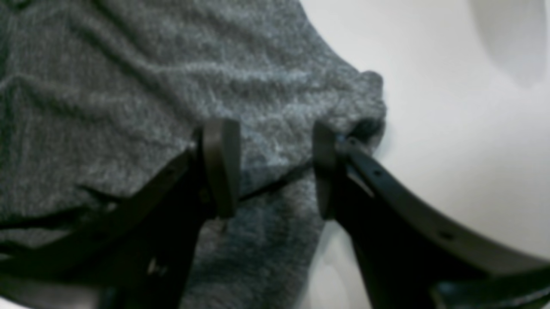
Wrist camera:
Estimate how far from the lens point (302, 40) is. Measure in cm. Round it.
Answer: 14 cm
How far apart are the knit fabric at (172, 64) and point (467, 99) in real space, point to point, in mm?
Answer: 184 mm
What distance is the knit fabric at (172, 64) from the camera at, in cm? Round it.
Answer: 13 cm
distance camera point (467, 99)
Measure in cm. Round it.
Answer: 15 cm
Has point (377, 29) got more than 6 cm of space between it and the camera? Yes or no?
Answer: yes
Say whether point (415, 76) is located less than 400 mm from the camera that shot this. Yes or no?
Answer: yes
